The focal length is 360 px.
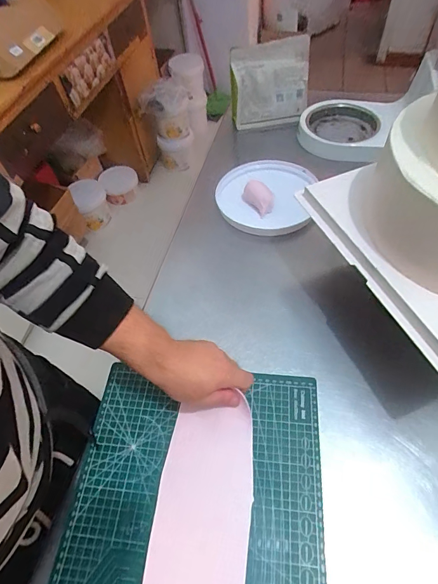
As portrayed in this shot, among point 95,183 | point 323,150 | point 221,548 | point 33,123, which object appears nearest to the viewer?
point 221,548

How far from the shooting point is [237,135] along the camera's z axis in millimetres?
864

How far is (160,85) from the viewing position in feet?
4.869

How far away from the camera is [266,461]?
447 mm

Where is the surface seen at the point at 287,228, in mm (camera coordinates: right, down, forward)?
(125, -115, 650)

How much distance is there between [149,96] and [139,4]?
0.308m

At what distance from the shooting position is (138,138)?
1.618 meters

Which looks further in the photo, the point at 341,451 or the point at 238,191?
the point at 238,191

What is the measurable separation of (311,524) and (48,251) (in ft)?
1.352

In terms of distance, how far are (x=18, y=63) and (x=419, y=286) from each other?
3.790ft

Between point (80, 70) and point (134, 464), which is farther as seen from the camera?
point (80, 70)

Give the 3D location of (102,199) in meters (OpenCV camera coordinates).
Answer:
(-0.560, -0.447, 1.710)

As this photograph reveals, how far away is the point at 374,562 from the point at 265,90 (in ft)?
2.725

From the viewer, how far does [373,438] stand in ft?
1.494

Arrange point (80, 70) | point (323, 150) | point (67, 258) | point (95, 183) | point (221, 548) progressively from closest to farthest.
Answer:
point (67, 258), point (221, 548), point (323, 150), point (80, 70), point (95, 183)

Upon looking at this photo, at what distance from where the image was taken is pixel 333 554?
0.400m

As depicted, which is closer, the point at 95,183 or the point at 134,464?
the point at 134,464

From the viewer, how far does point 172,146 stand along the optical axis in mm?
1805

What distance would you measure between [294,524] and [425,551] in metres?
0.143

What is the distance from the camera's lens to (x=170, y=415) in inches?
19.02

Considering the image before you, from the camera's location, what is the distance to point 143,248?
176.5 cm

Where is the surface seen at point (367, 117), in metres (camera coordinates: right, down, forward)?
(0.335, -0.393, 0.801)

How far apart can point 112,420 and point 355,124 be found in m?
0.805
